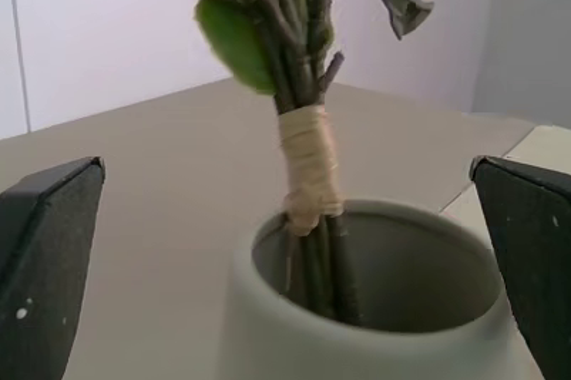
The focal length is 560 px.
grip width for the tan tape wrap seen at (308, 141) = 0.4 in
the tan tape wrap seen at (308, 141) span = 1.1 in
